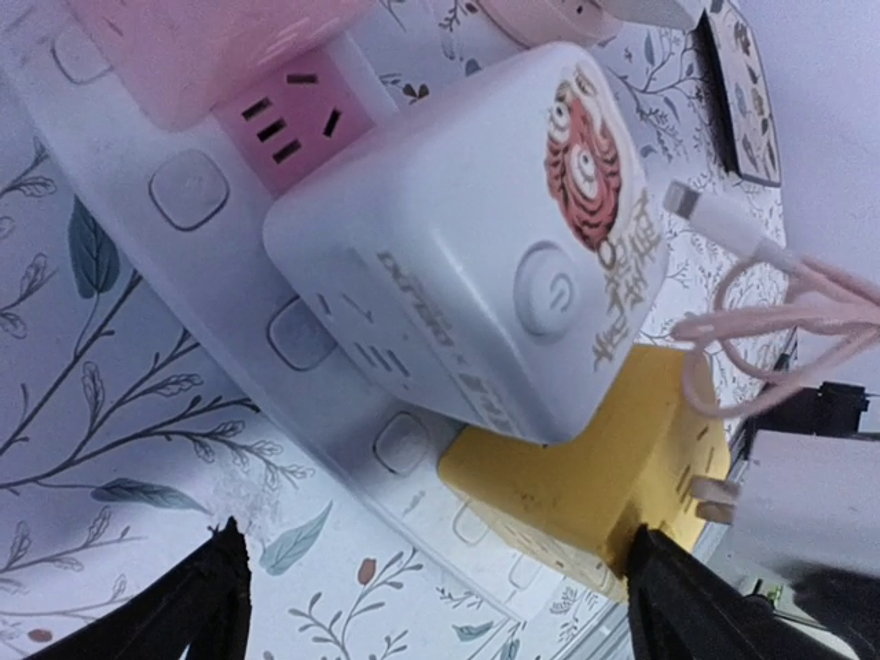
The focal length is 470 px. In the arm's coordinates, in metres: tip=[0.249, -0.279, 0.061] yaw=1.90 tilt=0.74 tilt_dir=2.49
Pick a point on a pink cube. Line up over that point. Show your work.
Pink cube: pixel (182, 54)
Spot straight below the gripper: (366, 510)
Gap right in the picture ≈ -0.048 m
Gap up in the picture ≈ 0.110 m
Picture right, in the arm's axes = (cos(yaw), sin(yaw)) = (cos(1.90), sin(1.90)) = (-0.323, 0.946)
Picture up, in the arm's axes = (-sin(yaw), cos(yaw)) = (-0.946, -0.323)
Move = gap right × picture right + gap up × picture up = -0.048 × (-0.323, 0.946) + 0.110 × (-0.946, -0.323) = (-0.089, -0.081) m
Goal = tip + move = (0.249, -0.279) + (-0.089, -0.081) = (0.160, -0.360) m
Length of the move = √((-0.089)² + (-0.081)²) = 0.120 m
Already lined up (within 0.02 m)? 0.120 ≥ 0.02, so no
